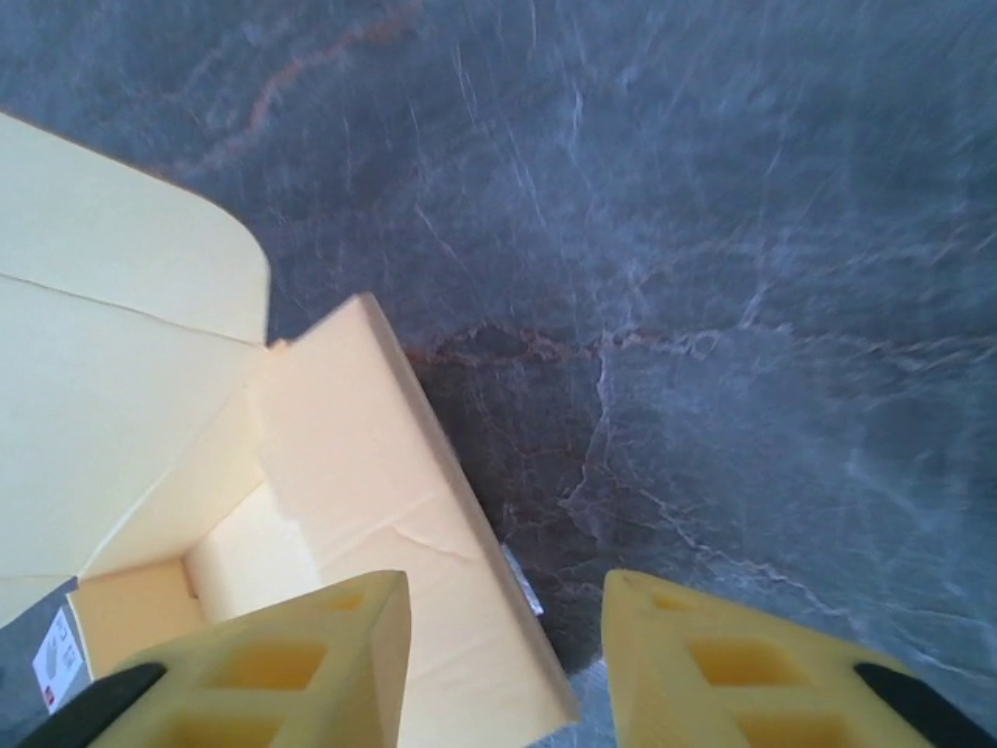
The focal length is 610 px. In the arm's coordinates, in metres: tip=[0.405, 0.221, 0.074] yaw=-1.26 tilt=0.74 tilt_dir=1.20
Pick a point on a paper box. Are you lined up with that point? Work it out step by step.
Paper box: at (209, 474)
Going straight down, the gripper lands at: (649, 519)
Offset right in the picture ≈ -0.138 m
Offset up in the picture ≈ -0.001 m
Picture right, in the arm's axes = (cos(yaw), sin(yaw)) = (cos(-1.26), sin(-1.26)) = (0.306, -0.952)
Picture up, in the arm's axes = (-sin(yaw), cos(yaw)) = (0.952, 0.306)
Move = offset right * picture right + offset up * picture up = -0.138 * (0.306, -0.952) + (-0.001) * (0.952, 0.306) = (-0.043, 0.131) m
Goal = tip + move = (0.405, 0.221) + (-0.043, 0.131) = (0.362, 0.352) m
Length of the move = sqrt((-0.043)^2 + 0.131^2) = 0.138 m
Lined up (within 0.02 m)? 0.138 >= 0.02, so no
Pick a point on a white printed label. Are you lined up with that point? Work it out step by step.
White printed label: at (56, 663)
Going straight down, the gripper lands at: (649, 519)
Offset right in the picture ≈ -0.293 m
Offset up in the picture ≈ -0.111 m
Picture right, in the arm's axes = (cos(yaw), sin(yaw)) = (cos(-1.26), sin(-1.26)) = (0.306, -0.952)
Picture up, in the arm's axes = (-sin(yaw), cos(yaw)) = (0.952, 0.306)
Move = offset right * picture right + offset up * picture up = -0.293 * (0.306, -0.952) + (-0.111) * (0.952, 0.306) = (-0.195, 0.245) m
Goal = tip + move = (0.405, 0.221) + (-0.195, 0.245) = (0.210, 0.466) m
Length of the move = sqrt((-0.195)^2 + 0.245^2) = 0.313 m
Lined up (within 0.02 m)? 0.313 >= 0.02, so no
